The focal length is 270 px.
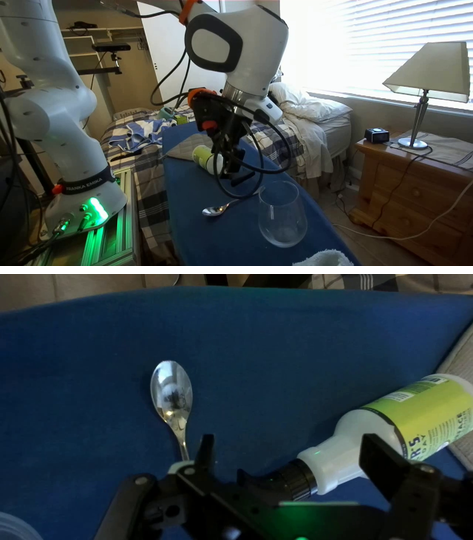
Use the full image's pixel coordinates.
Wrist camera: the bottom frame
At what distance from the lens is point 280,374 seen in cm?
26.8

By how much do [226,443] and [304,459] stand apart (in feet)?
0.23

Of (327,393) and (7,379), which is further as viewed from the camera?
(327,393)

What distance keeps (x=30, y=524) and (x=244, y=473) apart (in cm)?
16.3

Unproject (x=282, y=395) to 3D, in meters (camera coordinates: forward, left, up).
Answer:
(0.266, -0.044, 0.013)

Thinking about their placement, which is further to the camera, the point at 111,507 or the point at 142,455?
the point at 142,455

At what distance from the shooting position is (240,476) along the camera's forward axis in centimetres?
22.1

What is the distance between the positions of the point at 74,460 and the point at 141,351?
0.10 meters

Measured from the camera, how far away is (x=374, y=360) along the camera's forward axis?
11.90 inches

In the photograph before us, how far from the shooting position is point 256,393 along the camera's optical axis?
0.26 m

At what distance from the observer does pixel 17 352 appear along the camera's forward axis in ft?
0.68

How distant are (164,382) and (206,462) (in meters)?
0.11

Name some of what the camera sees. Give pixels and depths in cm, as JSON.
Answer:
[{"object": "spoon", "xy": [171, 392], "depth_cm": 21.6}]

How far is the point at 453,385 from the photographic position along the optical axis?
26.1 centimetres

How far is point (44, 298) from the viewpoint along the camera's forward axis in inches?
39.67

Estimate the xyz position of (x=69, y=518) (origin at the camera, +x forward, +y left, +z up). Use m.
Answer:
(0.207, 0.128, -0.084)

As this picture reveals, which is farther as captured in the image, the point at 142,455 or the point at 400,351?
the point at 400,351

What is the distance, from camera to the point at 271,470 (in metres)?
0.26
